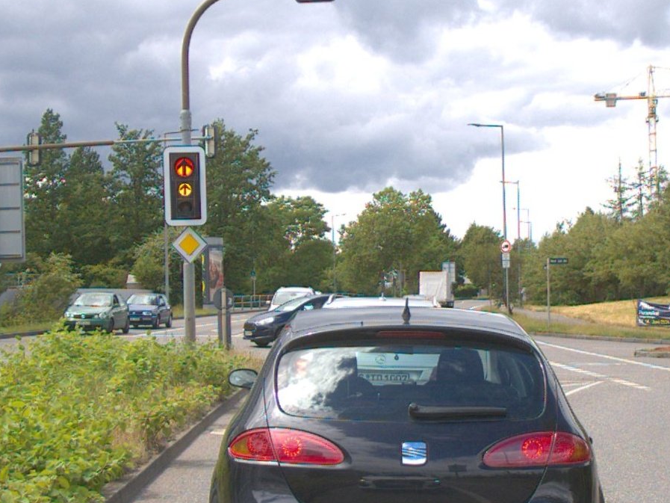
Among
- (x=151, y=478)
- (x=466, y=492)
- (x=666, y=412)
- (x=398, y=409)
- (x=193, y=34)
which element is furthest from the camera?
(x=193, y=34)

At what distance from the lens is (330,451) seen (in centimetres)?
486

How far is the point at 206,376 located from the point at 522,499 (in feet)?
37.1

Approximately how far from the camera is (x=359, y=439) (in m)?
4.87

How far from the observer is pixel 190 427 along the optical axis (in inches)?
495

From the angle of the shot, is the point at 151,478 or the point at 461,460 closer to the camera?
the point at 461,460

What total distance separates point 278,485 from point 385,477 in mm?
445

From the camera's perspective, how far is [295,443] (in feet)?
15.8

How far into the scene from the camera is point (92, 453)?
313 inches

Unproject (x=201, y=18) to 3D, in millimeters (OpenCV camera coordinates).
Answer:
(-2045, -3399, 18689)

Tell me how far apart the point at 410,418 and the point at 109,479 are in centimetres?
365

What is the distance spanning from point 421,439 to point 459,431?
170 millimetres

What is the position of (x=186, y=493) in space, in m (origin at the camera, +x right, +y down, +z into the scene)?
(-1.15, 1.79, 9.32)

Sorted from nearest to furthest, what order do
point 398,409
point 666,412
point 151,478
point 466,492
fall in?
1. point 466,492
2. point 398,409
3. point 151,478
4. point 666,412

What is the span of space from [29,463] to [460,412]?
365 centimetres

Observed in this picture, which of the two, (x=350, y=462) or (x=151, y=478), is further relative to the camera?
(x=151, y=478)

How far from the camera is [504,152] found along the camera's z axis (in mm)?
66634

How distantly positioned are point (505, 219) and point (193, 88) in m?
49.0

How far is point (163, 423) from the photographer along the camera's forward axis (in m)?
10.9

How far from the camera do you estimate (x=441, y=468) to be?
4702 mm

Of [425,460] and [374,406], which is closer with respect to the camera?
[425,460]

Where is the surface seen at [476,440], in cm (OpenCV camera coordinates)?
(56, 71, 473)

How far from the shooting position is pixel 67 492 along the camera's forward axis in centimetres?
693
